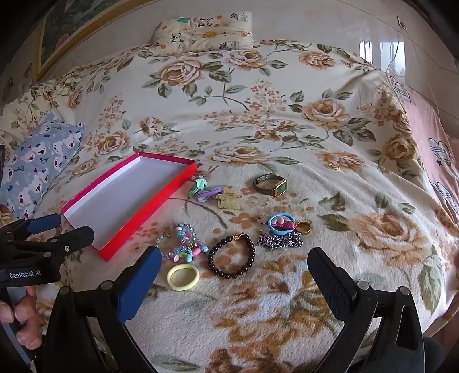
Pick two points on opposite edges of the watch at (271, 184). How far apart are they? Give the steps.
Actual size ≈ 6.5 cm
Edge pixels: (254, 180), (287, 188)
Size in pixels = sqrt((287 - 254)^2 + (188 - 180)^2) = 34 px
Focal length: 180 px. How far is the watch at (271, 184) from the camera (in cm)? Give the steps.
Distance from the camera = focal length * actual size / size in pixels = 180 * 6.5 / 34 = 34.4 cm
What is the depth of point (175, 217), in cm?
28.0
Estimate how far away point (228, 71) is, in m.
0.544
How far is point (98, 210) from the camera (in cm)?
29.7
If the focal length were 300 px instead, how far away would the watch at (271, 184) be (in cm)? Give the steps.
Distance from the camera = focal length * actual size / size in pixels = 300 * 6.5 / 34 = 57.4 cm
